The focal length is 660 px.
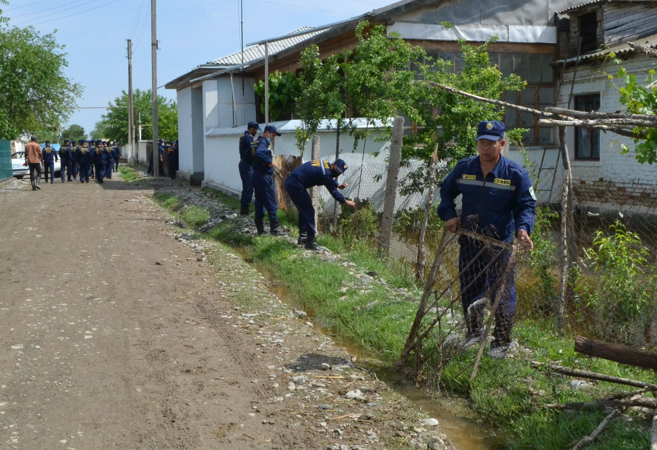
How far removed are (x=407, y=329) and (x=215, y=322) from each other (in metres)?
2.02

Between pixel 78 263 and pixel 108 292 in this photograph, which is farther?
pixel 78 263

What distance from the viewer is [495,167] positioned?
520 centimetres

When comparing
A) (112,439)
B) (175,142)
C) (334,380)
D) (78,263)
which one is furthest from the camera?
(175,142)

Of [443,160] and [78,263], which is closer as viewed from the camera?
[78,263]

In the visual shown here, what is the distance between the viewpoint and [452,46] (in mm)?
16547

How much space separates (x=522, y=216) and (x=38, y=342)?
4378mm

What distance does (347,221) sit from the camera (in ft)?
38.6

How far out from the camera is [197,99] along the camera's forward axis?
77.4 feet

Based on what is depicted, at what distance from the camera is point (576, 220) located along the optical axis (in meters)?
7.89

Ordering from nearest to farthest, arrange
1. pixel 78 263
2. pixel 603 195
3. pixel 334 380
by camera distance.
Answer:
pixel 334 380, pixel 78 263, pixel 603 195

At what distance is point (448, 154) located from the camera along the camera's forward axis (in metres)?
11.7

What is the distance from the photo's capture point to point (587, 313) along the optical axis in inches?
267

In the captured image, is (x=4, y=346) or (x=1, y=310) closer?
(x=4, y=346)

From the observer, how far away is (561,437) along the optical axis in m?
4.01

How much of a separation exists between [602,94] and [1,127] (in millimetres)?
29074

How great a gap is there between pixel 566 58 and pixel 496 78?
19.4 ft

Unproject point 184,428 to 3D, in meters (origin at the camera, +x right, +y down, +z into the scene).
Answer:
(-0.95, 1.34, 4.34)

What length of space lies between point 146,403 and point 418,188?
28.8ft

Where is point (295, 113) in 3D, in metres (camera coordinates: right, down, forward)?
(-0.89, -2.96, 17.44)

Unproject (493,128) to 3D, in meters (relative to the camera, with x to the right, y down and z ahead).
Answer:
(1.28, -0.75, 5.11)

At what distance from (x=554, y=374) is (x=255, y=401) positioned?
2157mm

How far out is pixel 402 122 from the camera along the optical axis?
927cm
